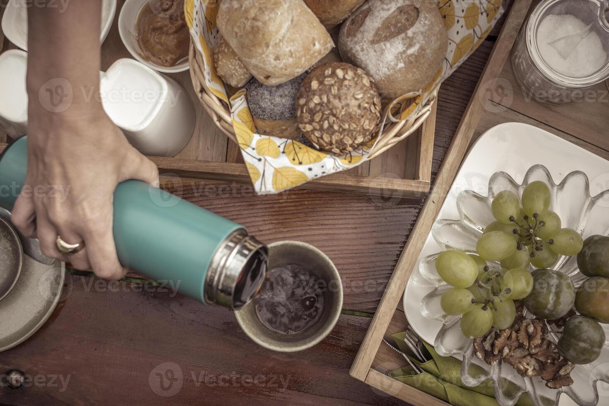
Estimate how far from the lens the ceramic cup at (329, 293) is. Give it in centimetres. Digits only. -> 51.9
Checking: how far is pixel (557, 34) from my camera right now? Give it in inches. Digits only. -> 22.0
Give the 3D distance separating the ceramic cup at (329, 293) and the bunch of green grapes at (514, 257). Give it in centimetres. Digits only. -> 17.2
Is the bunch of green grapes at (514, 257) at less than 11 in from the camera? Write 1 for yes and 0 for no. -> 0
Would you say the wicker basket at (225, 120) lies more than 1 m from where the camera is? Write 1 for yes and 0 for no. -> 0
